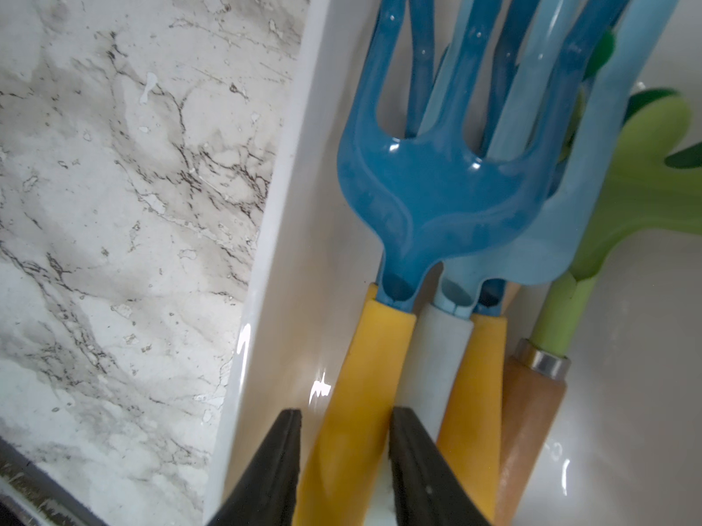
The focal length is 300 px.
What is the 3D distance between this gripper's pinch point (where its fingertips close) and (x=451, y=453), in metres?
0.04

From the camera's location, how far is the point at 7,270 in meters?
0.15

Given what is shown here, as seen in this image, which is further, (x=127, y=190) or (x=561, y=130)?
(x=127, y=190)

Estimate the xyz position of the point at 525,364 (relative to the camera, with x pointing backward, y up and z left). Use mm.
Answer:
(-123, -38, -70)

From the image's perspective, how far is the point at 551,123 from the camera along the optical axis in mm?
93

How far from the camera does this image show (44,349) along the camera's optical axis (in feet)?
0.51

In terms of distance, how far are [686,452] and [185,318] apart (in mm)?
252

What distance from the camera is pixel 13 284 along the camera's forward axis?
6.12 inches

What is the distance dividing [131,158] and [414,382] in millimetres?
172

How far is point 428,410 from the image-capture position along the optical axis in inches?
3.92

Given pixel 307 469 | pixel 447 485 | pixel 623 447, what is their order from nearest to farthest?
pixel 447 485 → pixel 307 469 → pixel 623 447

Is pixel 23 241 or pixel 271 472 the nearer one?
pixel 271 472

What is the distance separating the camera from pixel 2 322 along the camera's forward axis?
0.16m

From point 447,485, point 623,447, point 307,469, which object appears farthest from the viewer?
point 623,447

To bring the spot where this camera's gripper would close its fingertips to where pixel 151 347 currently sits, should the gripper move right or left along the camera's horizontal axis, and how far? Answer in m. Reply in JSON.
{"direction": "left", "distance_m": 0.104}

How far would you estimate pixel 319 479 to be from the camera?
0.291 feet

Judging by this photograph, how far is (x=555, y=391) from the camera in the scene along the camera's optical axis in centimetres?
12.1

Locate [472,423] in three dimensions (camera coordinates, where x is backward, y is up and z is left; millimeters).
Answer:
(-107, -53, -43)

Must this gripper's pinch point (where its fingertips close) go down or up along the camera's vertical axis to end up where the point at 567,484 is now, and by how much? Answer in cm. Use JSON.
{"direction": "down", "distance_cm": 5.0}

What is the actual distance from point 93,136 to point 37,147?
0.03 meters

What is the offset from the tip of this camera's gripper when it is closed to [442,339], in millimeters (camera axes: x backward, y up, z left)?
(-4, 27, -34)

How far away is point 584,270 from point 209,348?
0.17 metres

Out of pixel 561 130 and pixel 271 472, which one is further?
pixel 561 130

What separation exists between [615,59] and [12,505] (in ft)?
1.09

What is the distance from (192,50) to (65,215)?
10.8cm

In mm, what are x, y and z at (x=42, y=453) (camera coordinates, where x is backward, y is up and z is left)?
(-159, -101, 175)

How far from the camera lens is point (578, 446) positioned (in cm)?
14.9
